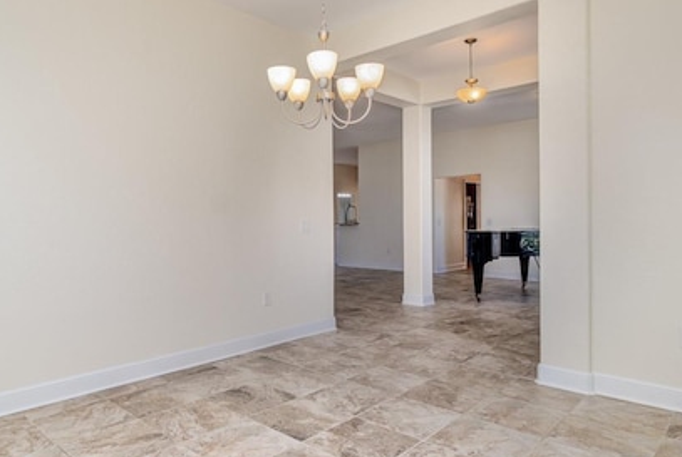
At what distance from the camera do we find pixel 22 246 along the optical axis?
2709mm

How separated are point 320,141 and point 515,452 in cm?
320

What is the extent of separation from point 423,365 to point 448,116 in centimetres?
536

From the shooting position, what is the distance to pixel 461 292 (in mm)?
7277

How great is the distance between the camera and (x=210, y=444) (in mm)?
2339

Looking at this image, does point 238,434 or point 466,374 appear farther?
point 466,374

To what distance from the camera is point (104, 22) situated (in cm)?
304

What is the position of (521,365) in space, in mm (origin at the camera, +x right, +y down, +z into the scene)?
(1360, 1043, 3682)

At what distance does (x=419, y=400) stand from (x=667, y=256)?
1708 millimetres

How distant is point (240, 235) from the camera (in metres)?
3.92

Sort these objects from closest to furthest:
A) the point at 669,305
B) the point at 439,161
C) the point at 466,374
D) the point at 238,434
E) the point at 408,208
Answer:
1. the point at 238,434
2. the point at 669,305
3. the point at 466,374
4. the point at 408,208
5. the point at 439,161

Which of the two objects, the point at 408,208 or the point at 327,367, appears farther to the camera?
the point at 408,208

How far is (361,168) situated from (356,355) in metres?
7.03

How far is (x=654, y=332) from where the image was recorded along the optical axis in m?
2.99

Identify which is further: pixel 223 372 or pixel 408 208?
pixel 408 208

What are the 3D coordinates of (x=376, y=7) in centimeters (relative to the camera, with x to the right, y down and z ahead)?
(28, -183, 386)

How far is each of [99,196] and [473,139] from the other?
7.48 m

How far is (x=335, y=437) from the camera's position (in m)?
2.44

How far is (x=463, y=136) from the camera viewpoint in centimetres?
924

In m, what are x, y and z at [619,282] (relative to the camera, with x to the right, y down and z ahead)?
(1.73, 0.33, 3.08)

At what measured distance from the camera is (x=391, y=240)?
1012 cm

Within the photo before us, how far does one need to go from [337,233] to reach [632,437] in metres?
8.83

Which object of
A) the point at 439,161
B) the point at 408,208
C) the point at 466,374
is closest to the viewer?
the point at 466,374
